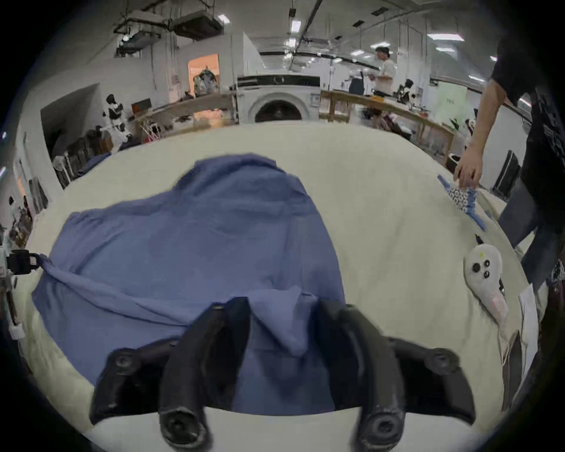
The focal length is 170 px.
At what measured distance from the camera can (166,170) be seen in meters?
0.35

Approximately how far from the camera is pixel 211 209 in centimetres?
21.0

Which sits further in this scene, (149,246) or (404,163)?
(404,163)

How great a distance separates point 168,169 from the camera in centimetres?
34.9

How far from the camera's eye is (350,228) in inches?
8.15

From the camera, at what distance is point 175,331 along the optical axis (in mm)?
86

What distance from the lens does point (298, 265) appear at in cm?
15.9

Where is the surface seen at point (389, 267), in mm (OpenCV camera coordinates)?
(123, 47, 163)

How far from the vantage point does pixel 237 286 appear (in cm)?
11.4

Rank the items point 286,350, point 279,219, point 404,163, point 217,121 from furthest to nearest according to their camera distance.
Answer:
point 217,121 > point 404,163 > point 279,219 > point 286,350

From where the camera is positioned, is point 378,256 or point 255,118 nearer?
point 378,256

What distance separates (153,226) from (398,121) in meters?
4.48

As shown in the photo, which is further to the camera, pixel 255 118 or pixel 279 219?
pixel 255 118

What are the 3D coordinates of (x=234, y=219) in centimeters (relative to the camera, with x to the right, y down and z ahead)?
(-5.9, -0.8, 20.2)

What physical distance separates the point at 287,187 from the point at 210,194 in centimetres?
10.9

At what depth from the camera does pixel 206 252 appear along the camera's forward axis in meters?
0.18

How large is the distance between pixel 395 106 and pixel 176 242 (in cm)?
159.4

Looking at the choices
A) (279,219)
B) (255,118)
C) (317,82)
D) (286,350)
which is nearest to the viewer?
(286,350)

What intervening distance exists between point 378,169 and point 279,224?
0.965ft

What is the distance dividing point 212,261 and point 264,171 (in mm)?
145

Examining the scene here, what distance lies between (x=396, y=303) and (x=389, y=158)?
0.43m

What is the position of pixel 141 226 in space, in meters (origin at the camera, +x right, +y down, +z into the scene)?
(-0.214, 0.000, 0.197)

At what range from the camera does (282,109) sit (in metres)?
1.03
